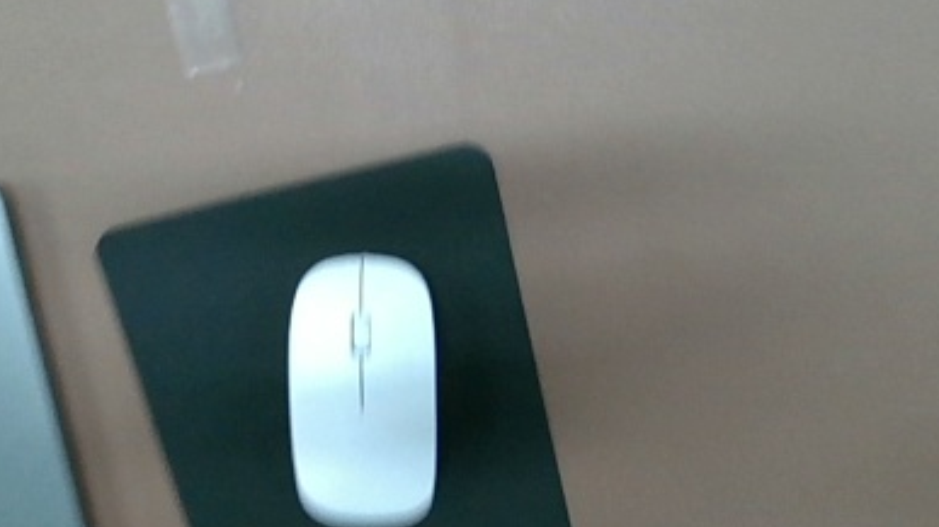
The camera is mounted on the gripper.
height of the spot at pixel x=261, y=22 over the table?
It's 0.0 cm up.
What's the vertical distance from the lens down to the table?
It's 36.4 cm up.
